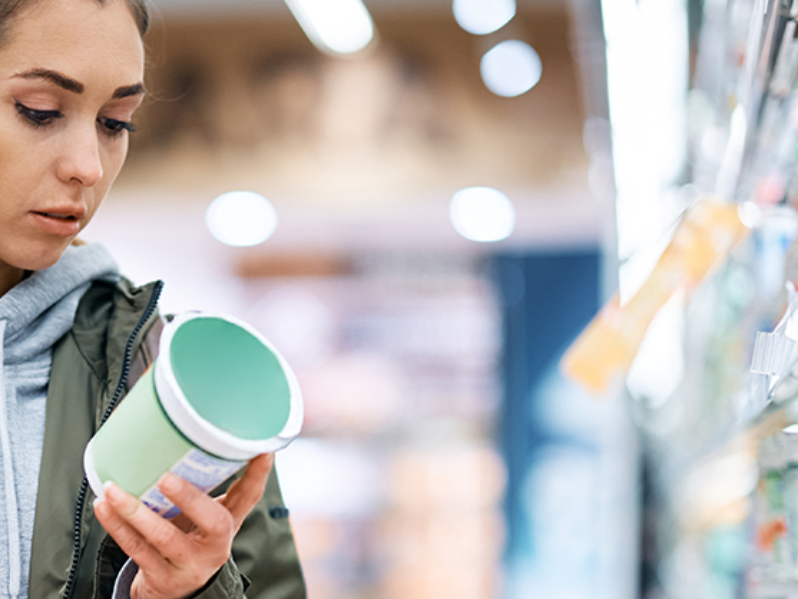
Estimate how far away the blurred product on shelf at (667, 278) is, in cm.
198.6
